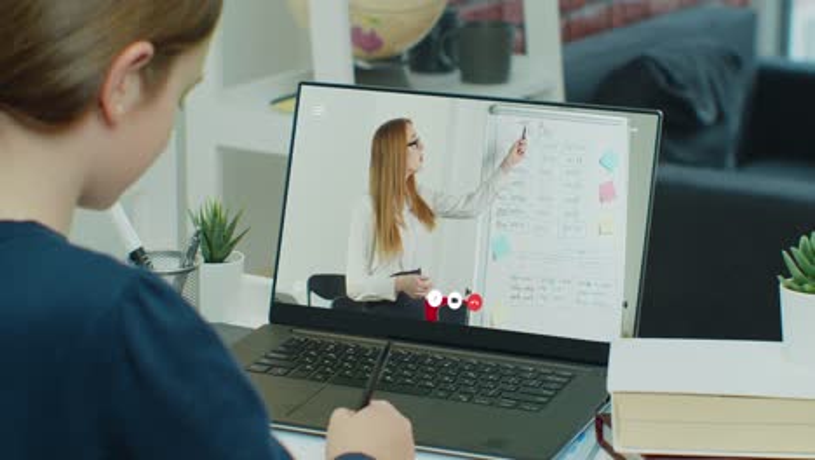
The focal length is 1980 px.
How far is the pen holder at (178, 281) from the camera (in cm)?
196.2
